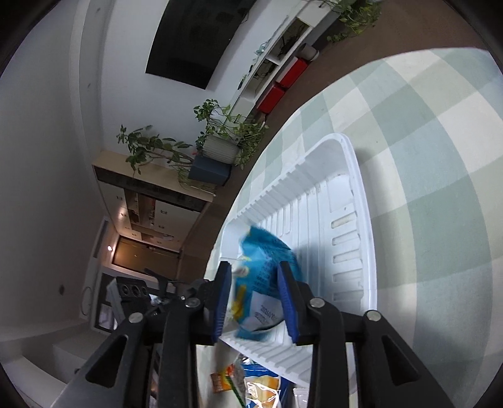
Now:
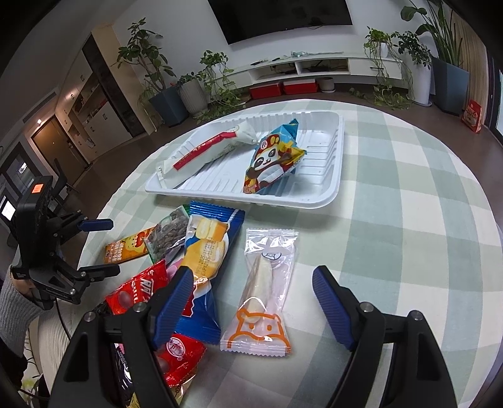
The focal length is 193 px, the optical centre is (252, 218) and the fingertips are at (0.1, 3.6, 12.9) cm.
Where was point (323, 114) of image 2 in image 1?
[321, 150]
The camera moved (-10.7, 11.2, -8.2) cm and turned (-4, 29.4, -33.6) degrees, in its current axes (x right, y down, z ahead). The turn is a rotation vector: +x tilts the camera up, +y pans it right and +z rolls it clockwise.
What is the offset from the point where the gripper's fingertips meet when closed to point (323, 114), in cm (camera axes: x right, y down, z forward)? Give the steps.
In image 1: (321, 150)
Lens distortion: too large to triangulate
Depth ≈ 25.5 cm
Right of the camera ≈ 11.2 cm
Down from the camera ≈ -16.3 cm
Offset = (right, down, depth) - fingertips = (11.2, -16.3, 25.5) - (0.1, 3.6, 12.9) = (11.1, -19.9, 12.6) cm
Between the fingers? no
